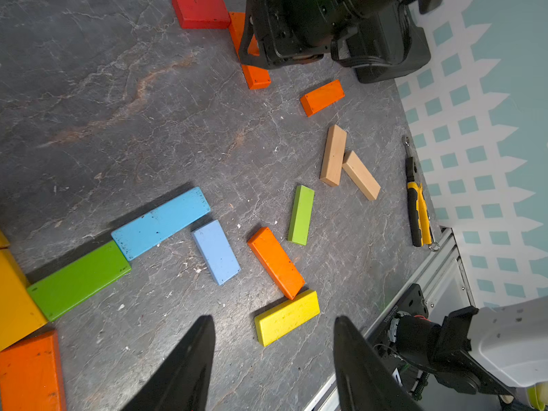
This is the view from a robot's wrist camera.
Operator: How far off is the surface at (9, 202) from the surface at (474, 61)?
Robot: 69.4 centimeters
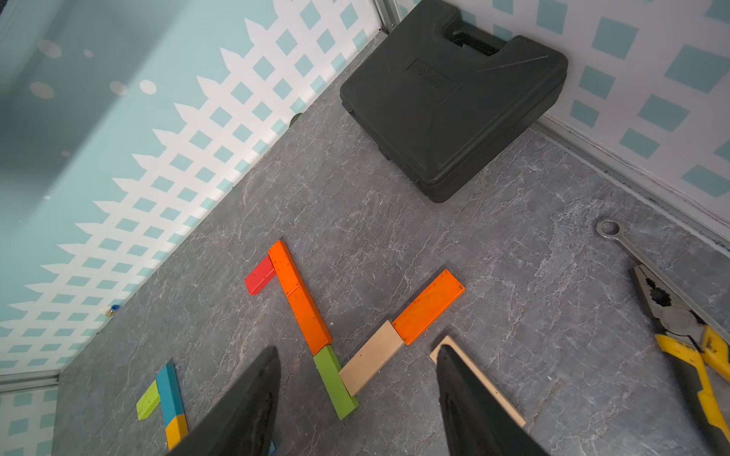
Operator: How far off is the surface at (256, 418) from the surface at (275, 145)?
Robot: 52.9 centimeters
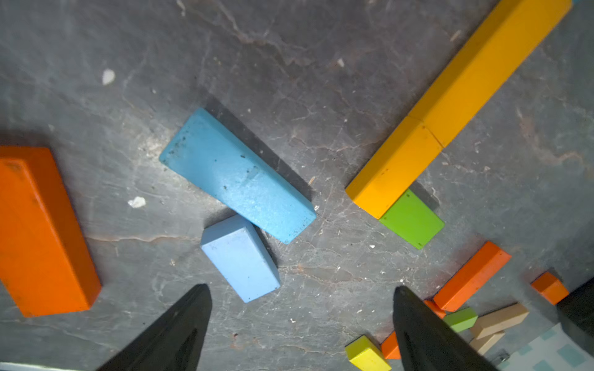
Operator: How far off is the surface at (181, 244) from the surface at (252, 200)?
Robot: 6.0 centimeters
